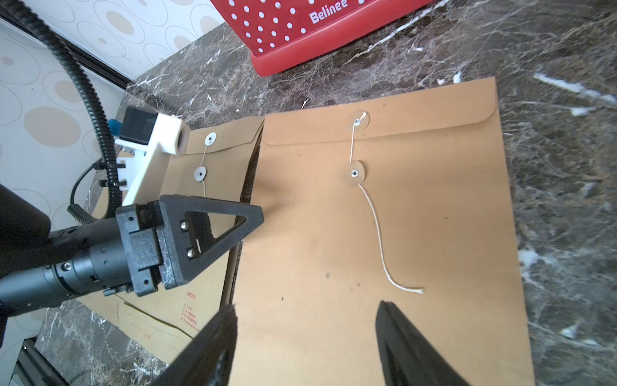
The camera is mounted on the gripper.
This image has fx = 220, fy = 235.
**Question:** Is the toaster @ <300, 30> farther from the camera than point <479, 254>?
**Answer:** yep

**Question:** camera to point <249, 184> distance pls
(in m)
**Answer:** Maybe 0.30 m.

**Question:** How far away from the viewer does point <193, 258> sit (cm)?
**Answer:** About 17 cm from the camera.

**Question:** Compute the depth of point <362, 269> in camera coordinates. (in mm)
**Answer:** Depth: 202 mm.

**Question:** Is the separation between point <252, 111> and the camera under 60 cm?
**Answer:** yep

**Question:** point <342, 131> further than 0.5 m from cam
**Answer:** nope

